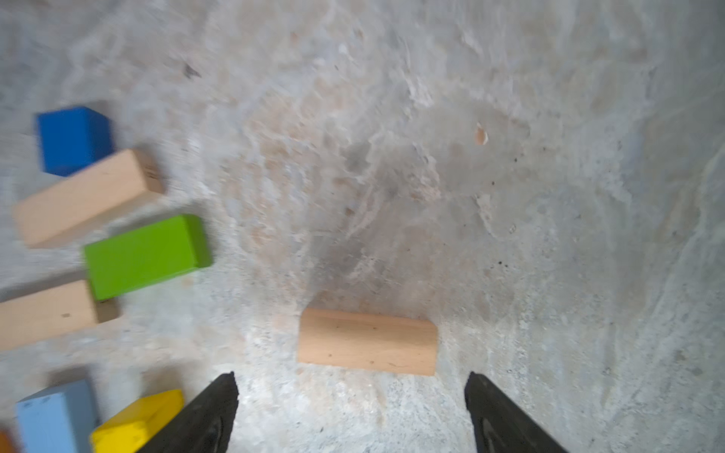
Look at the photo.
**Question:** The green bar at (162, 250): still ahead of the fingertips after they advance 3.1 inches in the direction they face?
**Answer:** no

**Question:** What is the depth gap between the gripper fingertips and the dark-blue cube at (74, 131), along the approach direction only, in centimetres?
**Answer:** about 9.1 centimetres

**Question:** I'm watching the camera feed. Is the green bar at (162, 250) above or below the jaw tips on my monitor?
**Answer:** above

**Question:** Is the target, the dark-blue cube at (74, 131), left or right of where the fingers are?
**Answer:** left

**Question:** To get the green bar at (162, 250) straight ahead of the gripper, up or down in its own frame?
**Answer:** up

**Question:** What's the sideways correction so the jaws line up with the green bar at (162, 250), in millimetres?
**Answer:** 101 millimetres left

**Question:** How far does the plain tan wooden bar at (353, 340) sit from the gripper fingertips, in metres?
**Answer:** about 0.042 metres

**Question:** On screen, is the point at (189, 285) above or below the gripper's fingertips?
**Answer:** above

